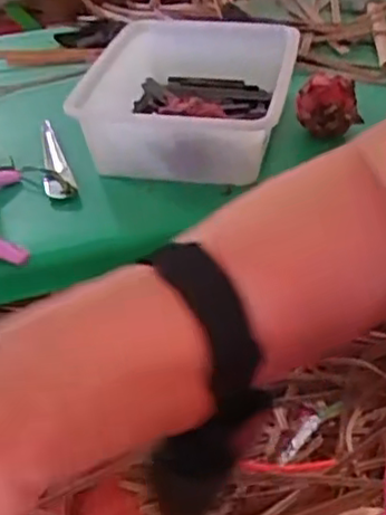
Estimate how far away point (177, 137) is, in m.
0.793
